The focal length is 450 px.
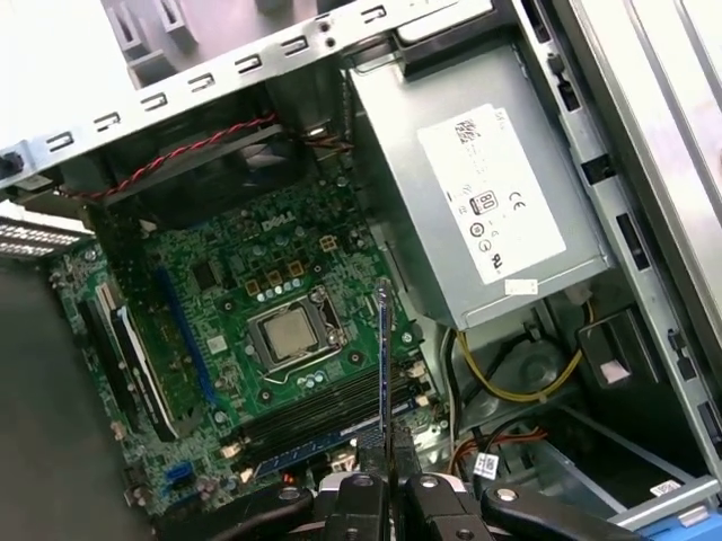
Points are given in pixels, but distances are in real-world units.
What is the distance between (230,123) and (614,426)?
311mm

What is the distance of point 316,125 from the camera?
0.303 meters

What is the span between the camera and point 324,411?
1.117ft

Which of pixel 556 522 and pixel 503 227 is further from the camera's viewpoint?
pixel 503 227

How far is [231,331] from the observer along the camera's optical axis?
346mm

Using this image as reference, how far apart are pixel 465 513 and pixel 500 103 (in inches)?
7.10

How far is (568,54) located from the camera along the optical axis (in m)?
0.201

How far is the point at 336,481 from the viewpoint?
120 millimetres

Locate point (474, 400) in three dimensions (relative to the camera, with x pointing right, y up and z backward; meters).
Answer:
(0.092, -0.100, -0.357)

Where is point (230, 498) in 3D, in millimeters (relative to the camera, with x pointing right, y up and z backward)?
(-98, -172, -341)

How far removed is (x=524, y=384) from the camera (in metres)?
0.357

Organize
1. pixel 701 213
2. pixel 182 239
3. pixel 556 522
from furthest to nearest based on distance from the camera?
pixel 182 239
pixel 701 213
pixel 556 522

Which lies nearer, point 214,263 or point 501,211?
point 501,211

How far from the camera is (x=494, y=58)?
21.1cm

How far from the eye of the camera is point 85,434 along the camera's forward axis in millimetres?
319

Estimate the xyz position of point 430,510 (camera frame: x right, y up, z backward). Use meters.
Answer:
(0.016, -0.053, -0.100)

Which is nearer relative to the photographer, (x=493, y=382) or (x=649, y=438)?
(x=649, y=438)

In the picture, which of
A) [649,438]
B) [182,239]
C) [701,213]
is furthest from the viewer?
[182,239]

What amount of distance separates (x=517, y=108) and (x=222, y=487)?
327mm

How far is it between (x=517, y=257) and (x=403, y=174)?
0.066 metres

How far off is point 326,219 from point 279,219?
1.45 inches

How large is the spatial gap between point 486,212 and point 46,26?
385 millimetres

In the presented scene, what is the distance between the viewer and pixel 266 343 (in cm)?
34.2
